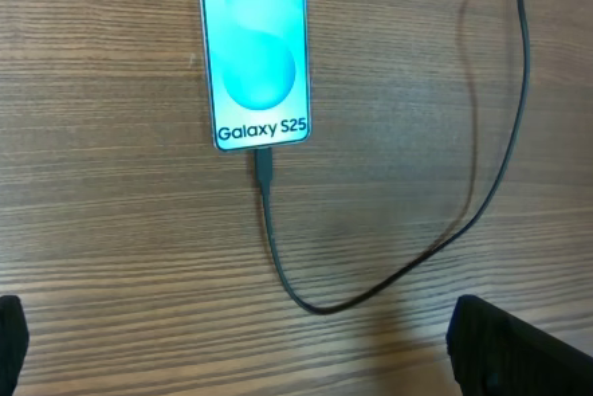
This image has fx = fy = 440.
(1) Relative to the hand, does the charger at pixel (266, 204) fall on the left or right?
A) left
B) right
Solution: B) right
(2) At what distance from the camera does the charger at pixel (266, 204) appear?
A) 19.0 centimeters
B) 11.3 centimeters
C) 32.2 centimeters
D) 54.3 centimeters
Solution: C) 32.2 centimeters
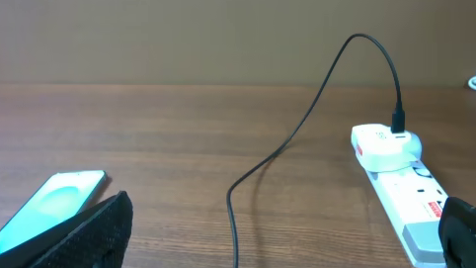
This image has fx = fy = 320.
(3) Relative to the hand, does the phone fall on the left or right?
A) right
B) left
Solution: B) left
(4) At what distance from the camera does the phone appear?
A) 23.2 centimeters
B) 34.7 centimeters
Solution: B) 34.7 centimeters
